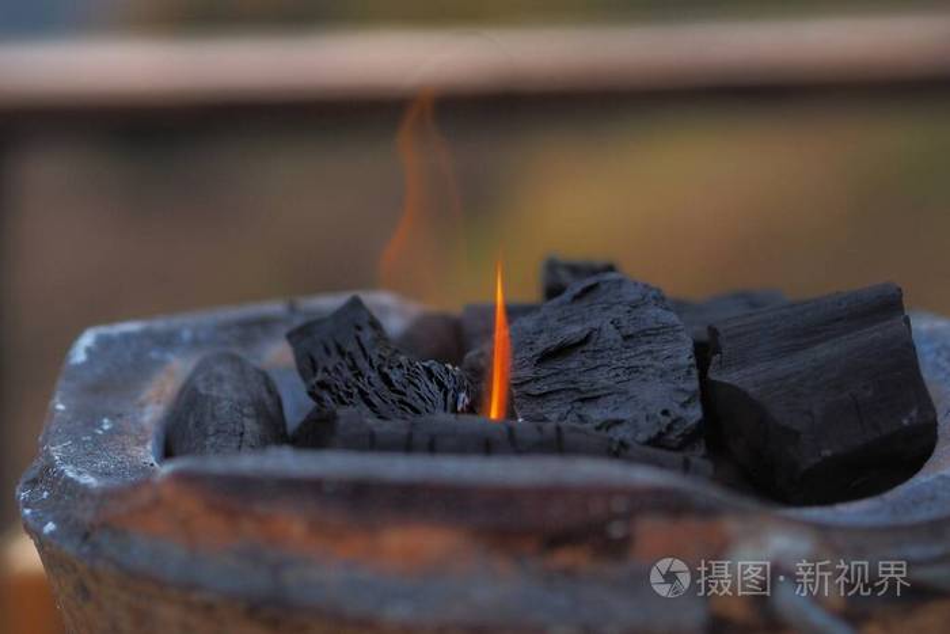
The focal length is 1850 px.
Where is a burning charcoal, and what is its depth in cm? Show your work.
Location: (477, 437)
Edge pixels: (297, 429), (709, 466)
Span in pixels = sqrt((709 - 297)**2 + (466 - 429)**2) = 414 px
Real span ~ 12.0 cm
Depth = focal length * real span / span in pixels = 1850 * 12.0 / 414 = 53.6 cm
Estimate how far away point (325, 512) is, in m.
0.504
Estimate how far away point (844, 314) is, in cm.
58.7
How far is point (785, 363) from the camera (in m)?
0.572
